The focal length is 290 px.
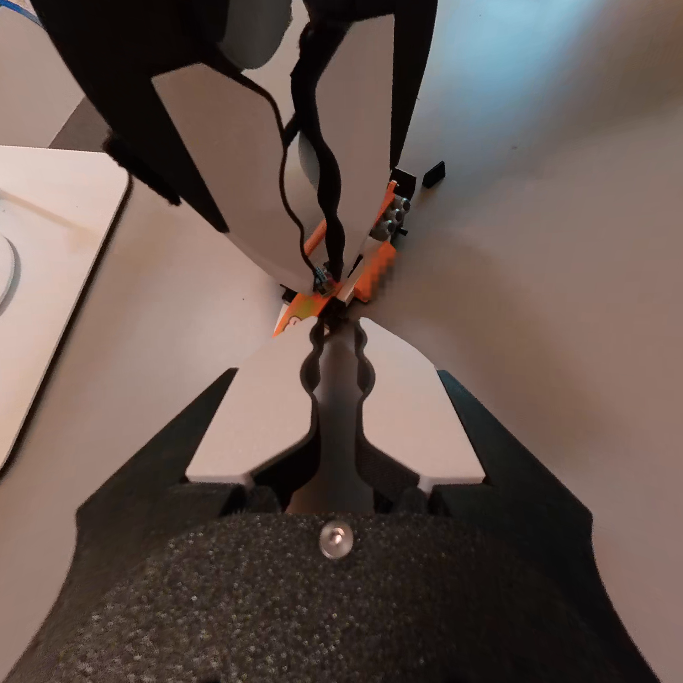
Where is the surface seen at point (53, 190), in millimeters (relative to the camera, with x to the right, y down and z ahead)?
(-198, -104, 197)

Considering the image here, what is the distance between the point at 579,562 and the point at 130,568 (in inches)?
3.04

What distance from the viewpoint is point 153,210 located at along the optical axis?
0.192m

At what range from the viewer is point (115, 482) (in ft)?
0.198

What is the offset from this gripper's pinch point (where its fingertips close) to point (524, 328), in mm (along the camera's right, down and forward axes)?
(101, 2, 13)

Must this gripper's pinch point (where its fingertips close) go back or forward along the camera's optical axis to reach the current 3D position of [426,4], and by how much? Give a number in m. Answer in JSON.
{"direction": "back", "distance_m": 0.065}

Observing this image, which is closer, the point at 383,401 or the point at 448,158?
the point at 383,401

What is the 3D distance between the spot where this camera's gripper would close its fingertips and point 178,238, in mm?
126

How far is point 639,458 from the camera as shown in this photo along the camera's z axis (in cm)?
13.6

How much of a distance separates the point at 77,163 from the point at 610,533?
0.380 m

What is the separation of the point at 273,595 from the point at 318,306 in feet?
0.399

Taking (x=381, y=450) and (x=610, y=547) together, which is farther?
(x=610, y=547)

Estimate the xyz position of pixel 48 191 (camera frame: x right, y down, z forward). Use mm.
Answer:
(-201, -103, 196)

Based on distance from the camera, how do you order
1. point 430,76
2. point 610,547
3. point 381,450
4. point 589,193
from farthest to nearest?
1. point 430,76
2. point 589,193
3. point 610,547
4. point 381,450

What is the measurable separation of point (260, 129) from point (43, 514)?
20.1 centimetres

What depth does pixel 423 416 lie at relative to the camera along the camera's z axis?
0.078 metres

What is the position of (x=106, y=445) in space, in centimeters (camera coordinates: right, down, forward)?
(-12.3, 5.5, 15.0)

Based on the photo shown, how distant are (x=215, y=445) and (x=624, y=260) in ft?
0.742

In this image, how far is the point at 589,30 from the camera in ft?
0.715

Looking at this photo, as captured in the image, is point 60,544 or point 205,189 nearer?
point 205,189

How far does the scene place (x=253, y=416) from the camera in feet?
0.250

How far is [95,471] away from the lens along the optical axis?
0.482ft

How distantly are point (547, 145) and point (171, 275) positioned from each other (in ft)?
0.846

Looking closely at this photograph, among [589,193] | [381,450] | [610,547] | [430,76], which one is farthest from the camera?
[430,76]

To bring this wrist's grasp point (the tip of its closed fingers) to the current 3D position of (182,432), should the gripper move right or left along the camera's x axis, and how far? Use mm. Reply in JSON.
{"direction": "left", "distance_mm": 38}

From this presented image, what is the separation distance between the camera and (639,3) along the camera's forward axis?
22.3cm

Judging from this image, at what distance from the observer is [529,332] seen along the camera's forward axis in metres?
0.156
